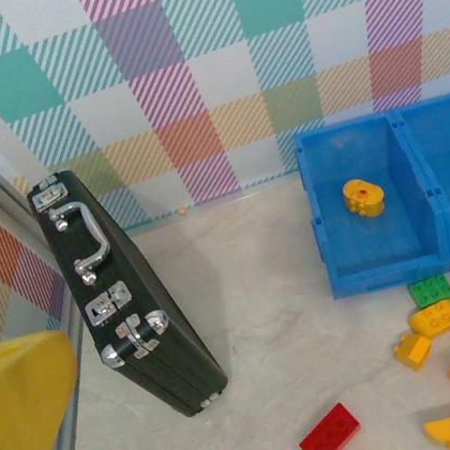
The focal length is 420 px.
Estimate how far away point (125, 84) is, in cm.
58.2
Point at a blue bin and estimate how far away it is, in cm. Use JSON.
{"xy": [399, 246], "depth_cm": 60.8}
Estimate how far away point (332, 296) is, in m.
0.583
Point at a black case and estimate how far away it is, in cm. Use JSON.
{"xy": [147, 340], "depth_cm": 37.0}
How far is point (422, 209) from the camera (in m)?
0.551
